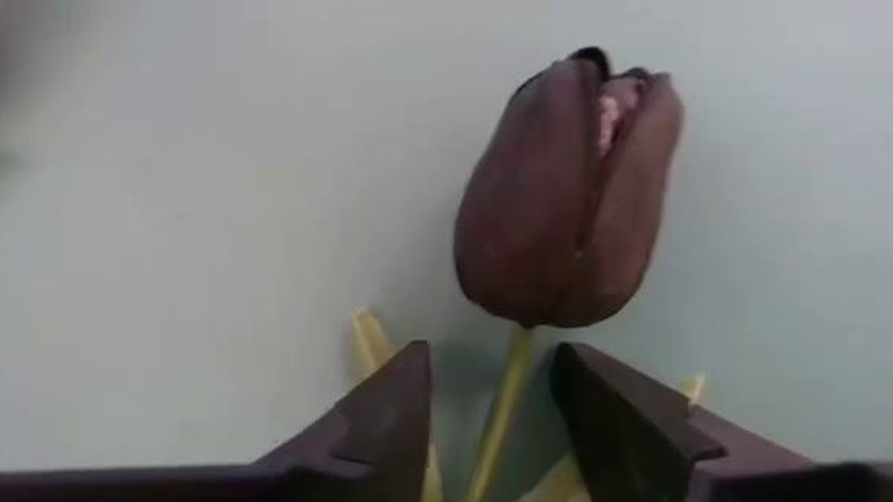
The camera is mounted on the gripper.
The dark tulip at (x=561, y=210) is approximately 1.1 inches in width.
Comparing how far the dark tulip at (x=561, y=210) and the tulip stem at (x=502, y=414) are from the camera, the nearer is the dark tulip.
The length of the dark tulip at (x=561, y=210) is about 1.6 inches.
